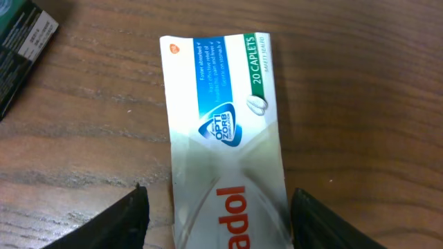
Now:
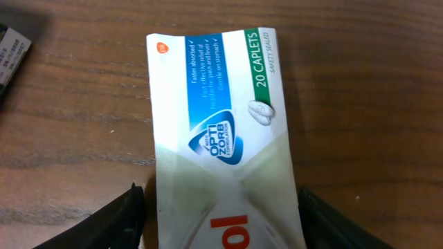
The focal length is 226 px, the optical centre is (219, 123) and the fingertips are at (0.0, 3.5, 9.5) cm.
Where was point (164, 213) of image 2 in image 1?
[179, 185]
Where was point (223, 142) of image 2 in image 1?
[226, 128]
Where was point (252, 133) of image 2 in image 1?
[249, 121]
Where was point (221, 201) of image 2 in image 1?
[224, 175]
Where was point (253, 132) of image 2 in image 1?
[250, 121]
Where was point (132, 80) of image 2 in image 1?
[149, 68]
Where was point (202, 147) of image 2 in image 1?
[209, 133]
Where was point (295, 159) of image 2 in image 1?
[283, 146]
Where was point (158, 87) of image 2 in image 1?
[172, 82]
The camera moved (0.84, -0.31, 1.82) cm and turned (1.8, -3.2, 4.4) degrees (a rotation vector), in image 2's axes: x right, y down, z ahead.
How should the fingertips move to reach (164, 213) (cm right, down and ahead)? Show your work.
In image 1: (179, 185)
Lens distortion: small
Corrected for the turn = (179, 185) rotated by (-1.8, 3.2, -4.4) degrees = (197, 195)
Shift in x = 197 - 164 = 33 px
Pixels from centre = 197 - 219 = -22 px
Depth = (focal length × move right - pixels from centre × move ahead) / shift = (226 × 0.84 - (-22) × 1.82) / 33 = (189.84 - (-40.04)) / 33 = 229.88 / 33 = 7.0 cm
Right of the camera = (x - centre x) × depth / focal length = (164 - 219) × 7.0 / 226 = -1.7 cm
Down from the camera = (y - centre y) × depth / focal length = (213 - 123) × 7.0 / 226 = 2.8 cm
From the fingertips = (right, down, depth) - fingertips = (-1.7, 2.8, 7.0) - (0.0, 3.5, 9.5) = (-1.7, -0.7, -2.5) cm
Between the fingers? maybe
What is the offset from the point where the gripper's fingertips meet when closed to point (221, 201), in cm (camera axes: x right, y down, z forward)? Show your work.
In image 1: (224, 175)
Lens distortion: small
Corrected for the turn = (224, 175) rotated by (-1.8, 3.2, -4.4) degrees = (241, 182)
Shift in x = 241 - 221 = 20 px
Pixels from centre = 241 - 219 = 22 px
Depth = (focal length × move right - pixels from centre × move ahead) / shift = (226 × 0.84 - 22 × 1.82) / 20 = (189.84 - 40.04) / 20 = 149.8 / 20 = 7.5 cm
Right of the camera = (x - centre x) × depth / focal length = (221 - 219) × 7.5 / 226 = 0.1 cm
Down from the camera = (y - centre y) × depth / focal length = (201 - 123) × 7.5 / 226 = 2.6 cm
From the fingertips = (right, down, depth) - fingertips = (0.1, 2.6, 7.5) - (0.0, 3.5, 9.5) = (0.1, -0.9, -2.0) cm
Between the fingers? maybe
